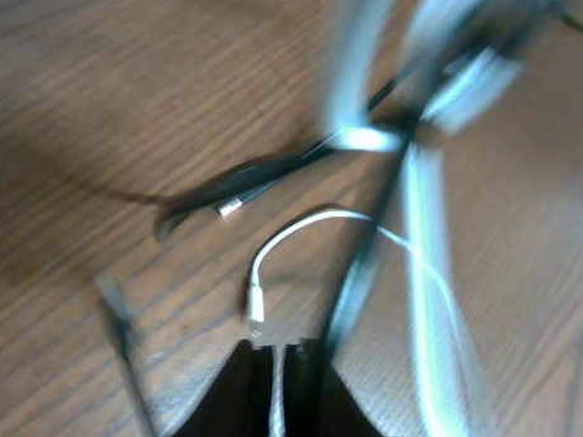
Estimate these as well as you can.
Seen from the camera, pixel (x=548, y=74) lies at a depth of 34 cm.
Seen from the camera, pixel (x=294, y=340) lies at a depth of 22 cm.
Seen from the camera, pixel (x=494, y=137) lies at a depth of 31 cm.
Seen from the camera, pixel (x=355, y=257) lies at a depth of 25 cm.
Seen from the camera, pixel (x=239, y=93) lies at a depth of 24 cm.
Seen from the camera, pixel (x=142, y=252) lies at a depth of 20 cm.
